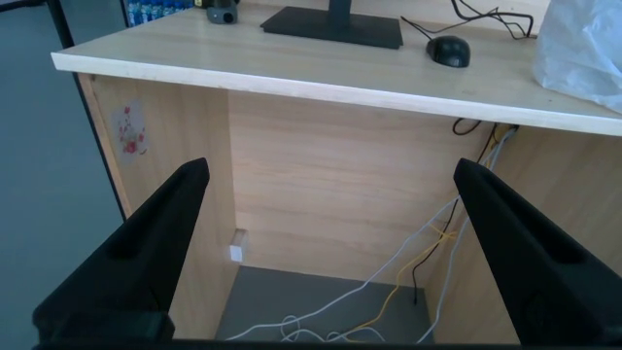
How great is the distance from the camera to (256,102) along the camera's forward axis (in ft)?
2.74

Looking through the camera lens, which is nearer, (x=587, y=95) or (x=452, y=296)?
(x=587, y=95)

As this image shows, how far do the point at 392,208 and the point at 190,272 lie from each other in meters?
0.62

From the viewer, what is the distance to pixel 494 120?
34.3cm

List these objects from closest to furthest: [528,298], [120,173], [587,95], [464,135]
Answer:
[528,298] → [587,95] → [120,173] → [464,135]

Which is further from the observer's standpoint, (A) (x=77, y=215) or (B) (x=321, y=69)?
(A) (x=77, y=215)

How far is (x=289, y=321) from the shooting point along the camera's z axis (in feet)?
3.67

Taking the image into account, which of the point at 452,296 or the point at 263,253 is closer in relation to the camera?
the point at 452,296

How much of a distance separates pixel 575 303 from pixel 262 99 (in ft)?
2.69

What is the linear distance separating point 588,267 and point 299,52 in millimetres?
400

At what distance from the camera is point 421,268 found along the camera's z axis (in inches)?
45.19

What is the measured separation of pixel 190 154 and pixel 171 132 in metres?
0.10

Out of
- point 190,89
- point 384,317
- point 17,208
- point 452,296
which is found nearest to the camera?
point 190,89

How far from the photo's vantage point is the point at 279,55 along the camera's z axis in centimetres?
40.0

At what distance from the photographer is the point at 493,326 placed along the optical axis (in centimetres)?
79.4

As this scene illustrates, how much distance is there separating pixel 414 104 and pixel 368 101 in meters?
0.05

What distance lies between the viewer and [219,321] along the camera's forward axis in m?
1.09

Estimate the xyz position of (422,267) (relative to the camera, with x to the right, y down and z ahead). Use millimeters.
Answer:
(405, 303, 1144)

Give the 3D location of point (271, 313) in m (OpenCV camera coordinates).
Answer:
(-0.136, 0.462, 1.132)

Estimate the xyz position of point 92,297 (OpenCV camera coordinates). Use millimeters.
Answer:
(-48, 25, 69)

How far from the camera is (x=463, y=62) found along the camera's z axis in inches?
17.00

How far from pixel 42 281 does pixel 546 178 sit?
1.64 meters

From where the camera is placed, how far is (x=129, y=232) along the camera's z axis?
8.8 cm
